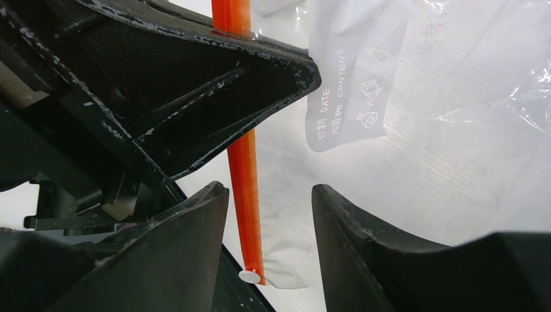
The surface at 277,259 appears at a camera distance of 32.8 cm.
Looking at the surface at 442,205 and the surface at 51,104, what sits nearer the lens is the surface at 51,104.
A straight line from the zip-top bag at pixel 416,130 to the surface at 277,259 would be 20.9 cm long.
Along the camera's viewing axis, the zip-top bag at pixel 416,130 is 28.3 cm out.
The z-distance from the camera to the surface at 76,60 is 9.0 cm.
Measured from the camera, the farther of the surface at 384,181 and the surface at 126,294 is the surface at 384,181.
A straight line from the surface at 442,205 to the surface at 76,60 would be 29.3 cm long.
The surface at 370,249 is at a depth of 6.4 cm.
